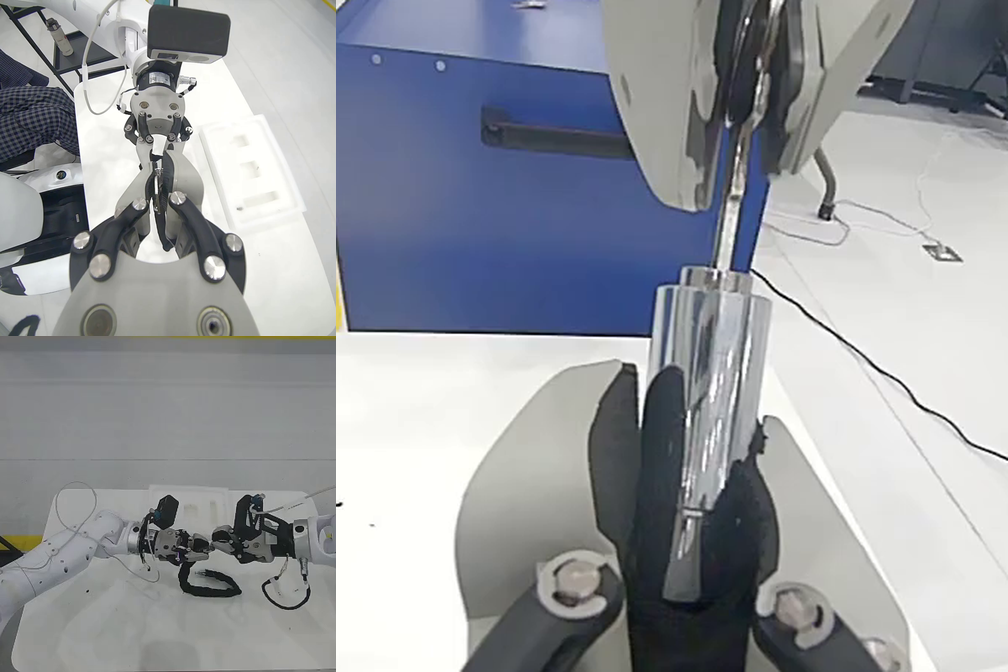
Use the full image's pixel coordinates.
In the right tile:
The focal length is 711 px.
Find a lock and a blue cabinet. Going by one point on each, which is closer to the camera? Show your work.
Lock: pixel (713, 395), depth ≈ 11.9 cm
Blue cabinet: pixel (478, 143), depth ≈ 61.1 cm
Depths: 11.9 < 61.1
Closer to the camera: lock
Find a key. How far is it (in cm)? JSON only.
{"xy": [748, 71], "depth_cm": 9.8}
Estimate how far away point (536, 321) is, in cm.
71.6
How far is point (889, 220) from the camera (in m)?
2.784
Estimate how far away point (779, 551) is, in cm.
9.9
